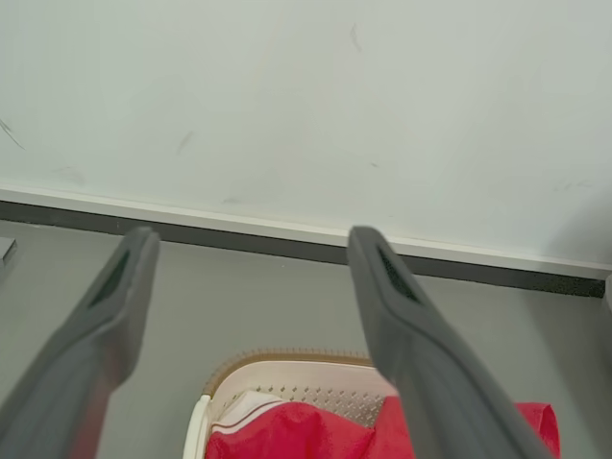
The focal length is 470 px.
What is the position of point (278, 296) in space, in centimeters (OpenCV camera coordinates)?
(-4.4, 10.1, 72.6)

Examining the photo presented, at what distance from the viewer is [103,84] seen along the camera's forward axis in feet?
1.942

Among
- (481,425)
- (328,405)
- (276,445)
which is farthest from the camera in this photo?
(328,405)

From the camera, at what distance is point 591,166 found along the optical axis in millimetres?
712

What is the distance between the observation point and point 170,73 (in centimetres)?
58.8

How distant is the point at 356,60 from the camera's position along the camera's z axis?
1.948 ft

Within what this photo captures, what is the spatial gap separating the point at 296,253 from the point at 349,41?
350 mm

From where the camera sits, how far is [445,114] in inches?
25.53

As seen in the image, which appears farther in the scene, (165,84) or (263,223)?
(263,223)

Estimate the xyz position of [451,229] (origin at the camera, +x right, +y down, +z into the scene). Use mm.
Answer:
(225, -1, 778)

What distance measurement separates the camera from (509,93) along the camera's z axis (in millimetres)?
633

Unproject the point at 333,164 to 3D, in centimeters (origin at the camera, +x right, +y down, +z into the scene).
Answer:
(3.9, -9.5, 69.0)

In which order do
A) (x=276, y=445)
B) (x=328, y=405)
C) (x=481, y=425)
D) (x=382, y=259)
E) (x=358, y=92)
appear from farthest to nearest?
(x=358, y=92), (x=328, y=405), (x=276, y=445), (x=382, y=259), (x=481, y=425)

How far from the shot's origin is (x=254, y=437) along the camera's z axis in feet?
1.423

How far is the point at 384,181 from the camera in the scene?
714mm

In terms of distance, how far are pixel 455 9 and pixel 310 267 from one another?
1.407 feet

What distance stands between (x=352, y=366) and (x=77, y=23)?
0.514 metres

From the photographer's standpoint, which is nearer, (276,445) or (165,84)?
(276,445)

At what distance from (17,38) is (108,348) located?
0.632 meters

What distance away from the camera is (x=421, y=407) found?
75mm

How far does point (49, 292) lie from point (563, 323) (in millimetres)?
794

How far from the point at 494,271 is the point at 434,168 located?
239 mm
